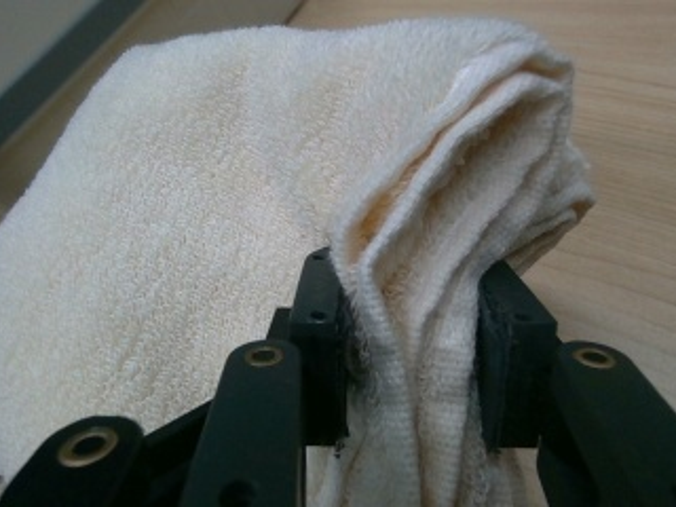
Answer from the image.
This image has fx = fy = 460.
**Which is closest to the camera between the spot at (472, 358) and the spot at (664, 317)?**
spot at (472, 358)

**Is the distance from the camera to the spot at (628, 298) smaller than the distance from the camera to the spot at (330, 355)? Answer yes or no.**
No.

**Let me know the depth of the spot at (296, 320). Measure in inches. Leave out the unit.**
2.9

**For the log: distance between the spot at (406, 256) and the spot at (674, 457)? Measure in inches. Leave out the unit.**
1.9

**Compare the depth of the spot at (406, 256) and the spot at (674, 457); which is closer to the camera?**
spot at (674, 457)

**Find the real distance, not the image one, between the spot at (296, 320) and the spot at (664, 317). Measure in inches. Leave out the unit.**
5.2

